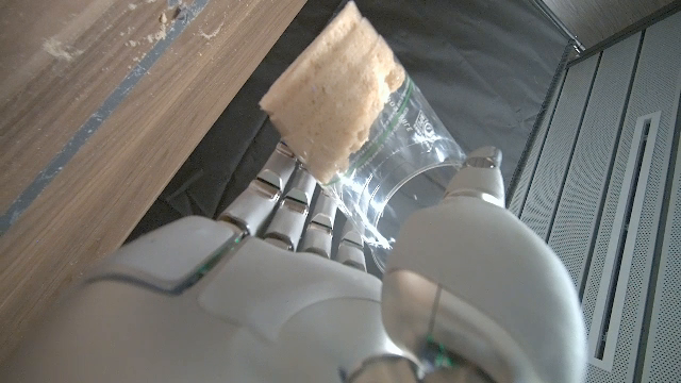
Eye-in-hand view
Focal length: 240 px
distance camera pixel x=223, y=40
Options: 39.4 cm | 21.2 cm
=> 39.4 cm
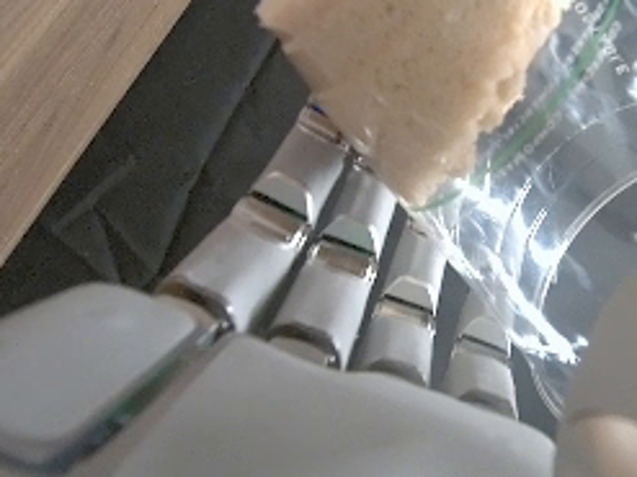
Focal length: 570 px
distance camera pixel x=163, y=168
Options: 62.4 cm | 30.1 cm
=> 62.4 cm
